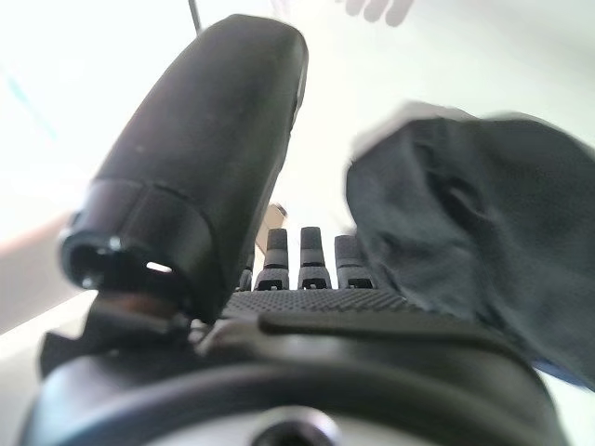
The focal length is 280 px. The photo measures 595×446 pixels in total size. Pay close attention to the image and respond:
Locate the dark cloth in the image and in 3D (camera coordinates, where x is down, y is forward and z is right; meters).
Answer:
(474, 214), at (-0.006, 0.296, 0.210)

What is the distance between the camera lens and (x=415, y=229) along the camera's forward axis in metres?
0.362

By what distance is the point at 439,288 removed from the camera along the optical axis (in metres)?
0.349

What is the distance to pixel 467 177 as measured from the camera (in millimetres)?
304

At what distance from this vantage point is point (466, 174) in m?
0.305

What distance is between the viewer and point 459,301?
33.1cm
